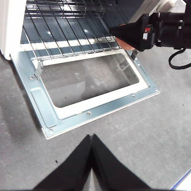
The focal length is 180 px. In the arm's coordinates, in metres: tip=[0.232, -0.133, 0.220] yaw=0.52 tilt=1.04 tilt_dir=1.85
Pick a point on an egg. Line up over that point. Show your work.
Egg: at (123, 42)
Where the gripper would land: (43, 189)
Gap right in the image ≈ 0.113 m
Gap up in the image ≈ 0.278 m
Image right, in the arm's axes = (cos(yaw), sin(yaw)) = (cos(0.52), sin(0.52)) = (0.868, 0.497)
Image up, in the arm's axes = (-sin(yaw), cos(yaw)) = (-0.497, 0.868)
Move = gap right × image right + gap up × image up = 0.113 × (0.868, 0.497) + 0.278 × (-0.497, 0.868) = (-0.040, 0.297) m
Target = tip + move = (0.232, -0.133) + (-0.040, 0.297) = (0.192, 0.164) m
Length of the move = √((-0.040)² + 0.297²) = 0.300 m
Lined up before moving (within 0.02 m)? 0.300 ≥ 0.02, so no
